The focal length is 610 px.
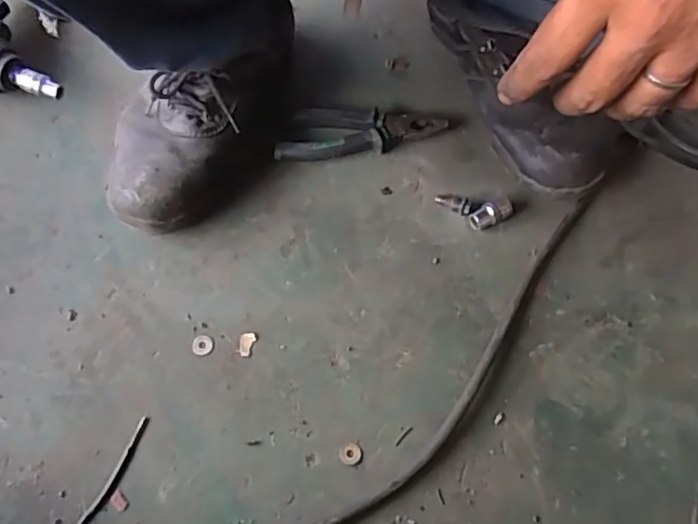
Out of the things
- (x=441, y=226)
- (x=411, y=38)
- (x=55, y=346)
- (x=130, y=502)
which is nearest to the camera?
(x=130, y=502)

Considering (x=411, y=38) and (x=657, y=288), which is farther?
(x=411, y=38)

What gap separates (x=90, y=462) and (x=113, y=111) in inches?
13.89

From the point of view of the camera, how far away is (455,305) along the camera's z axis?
0.566 meters

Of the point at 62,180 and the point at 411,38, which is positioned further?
the point at 411,38

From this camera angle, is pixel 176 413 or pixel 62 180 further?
pixel 62 180

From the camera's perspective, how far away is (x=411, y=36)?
2.246 feet

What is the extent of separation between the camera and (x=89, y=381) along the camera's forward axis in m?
0.526

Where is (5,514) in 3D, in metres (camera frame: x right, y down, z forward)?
(-0.271, 0.200, 0.482)

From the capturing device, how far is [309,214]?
59.5 centimetres

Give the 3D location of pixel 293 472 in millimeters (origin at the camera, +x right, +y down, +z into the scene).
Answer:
(-45, 173, 501)

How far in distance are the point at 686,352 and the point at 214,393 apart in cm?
42.4

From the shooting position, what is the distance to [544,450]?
0.515 meters

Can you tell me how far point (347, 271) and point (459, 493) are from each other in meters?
0.216

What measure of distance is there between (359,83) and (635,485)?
1.541 feet

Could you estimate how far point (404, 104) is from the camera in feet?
2.127

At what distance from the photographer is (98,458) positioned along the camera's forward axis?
1.635 ft

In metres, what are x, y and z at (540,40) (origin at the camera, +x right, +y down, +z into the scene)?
(0.081, -0.094, 0.259)

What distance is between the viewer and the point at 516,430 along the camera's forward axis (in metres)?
0.520

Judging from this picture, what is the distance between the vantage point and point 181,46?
44.7 cm

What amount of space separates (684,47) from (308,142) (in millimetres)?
412

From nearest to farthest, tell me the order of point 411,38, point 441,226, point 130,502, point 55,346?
point 130,502, point 55,346, point 441,226, point 411,38

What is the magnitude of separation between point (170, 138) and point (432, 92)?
281mm
